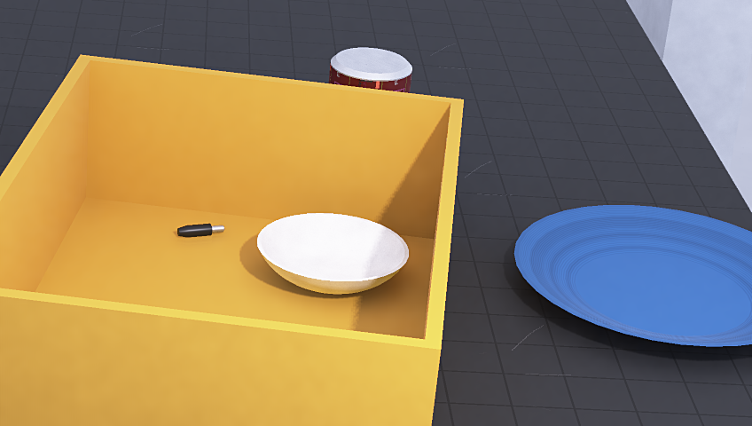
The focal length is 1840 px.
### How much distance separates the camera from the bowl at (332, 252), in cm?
~141 cm

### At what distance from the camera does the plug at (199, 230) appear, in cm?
~142 cm

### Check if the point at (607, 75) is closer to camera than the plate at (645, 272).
no

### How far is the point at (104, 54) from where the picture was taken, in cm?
~177 cm

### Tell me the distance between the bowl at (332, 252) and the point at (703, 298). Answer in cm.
~29 cm

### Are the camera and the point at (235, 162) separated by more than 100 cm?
yes

